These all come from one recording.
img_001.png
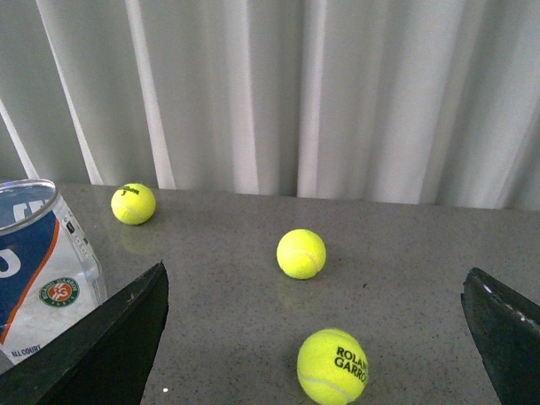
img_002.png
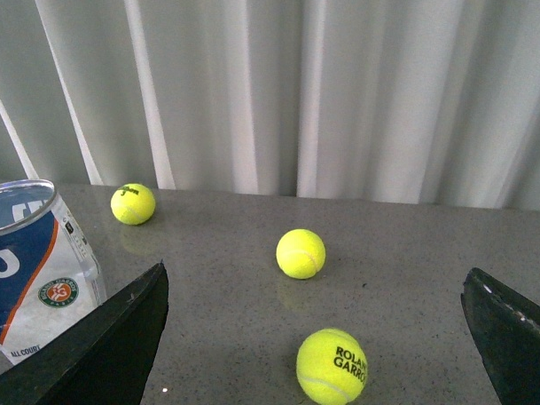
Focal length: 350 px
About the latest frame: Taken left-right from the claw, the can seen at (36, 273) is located eighteen centimetres left.
